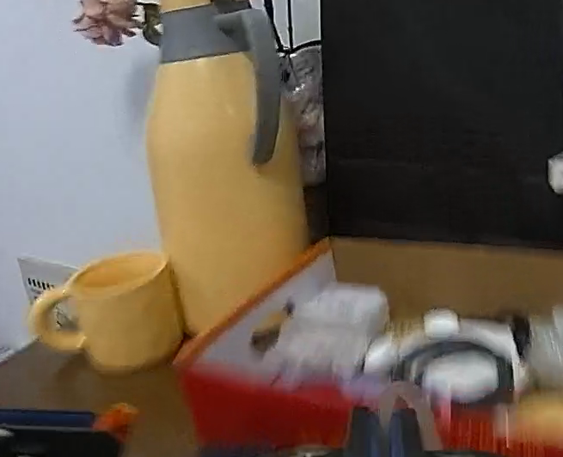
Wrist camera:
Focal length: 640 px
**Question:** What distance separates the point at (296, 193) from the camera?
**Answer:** 58 cm.

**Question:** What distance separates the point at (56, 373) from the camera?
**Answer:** 56 cm.

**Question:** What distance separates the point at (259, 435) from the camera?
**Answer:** 39 cm.

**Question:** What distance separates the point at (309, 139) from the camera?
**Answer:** 66 cm.

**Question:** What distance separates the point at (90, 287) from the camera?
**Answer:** 58 cm.

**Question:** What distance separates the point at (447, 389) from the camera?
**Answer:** 43 cm.

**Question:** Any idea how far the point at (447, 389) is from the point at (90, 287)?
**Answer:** 34 cm.

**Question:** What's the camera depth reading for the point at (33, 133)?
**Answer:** 121 cm.

